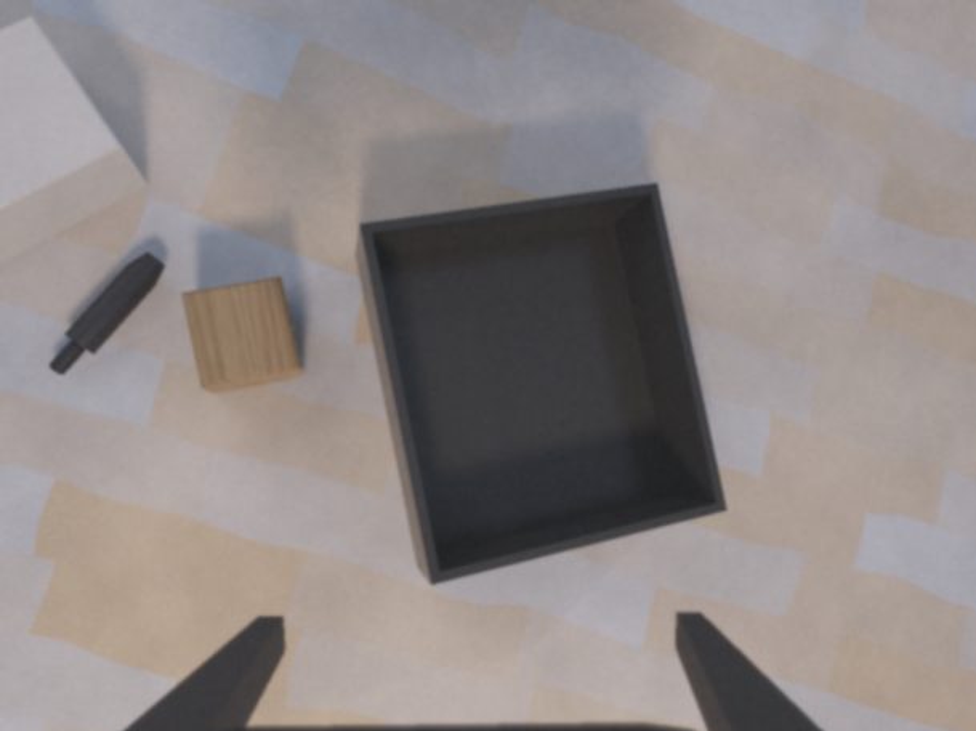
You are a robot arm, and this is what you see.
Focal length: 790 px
Is the tray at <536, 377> on the gripper's line, within 0.013 meters? Yes or no? -> no
what's the side-to-side gap from the fingers to the block at <242, 335>
Tell me briefly. -> For the block at <242, 335>: 0.075 meters to the left.
What planar move lines the claw up with the plug, no forward motion? Tell me briefly. -> I'd say 0.120 meters to the left and 0.052 meters up.
Please report the left/right offset of pixel <545, 185> from the gripper. Tell me briefly. -> 0.019 meters to the right, approximately.
Please estimate the fingertips' distance from pixel <803, 157>. Tell me briefly. -> Pixel <803, 157> is 0.252 meters away.
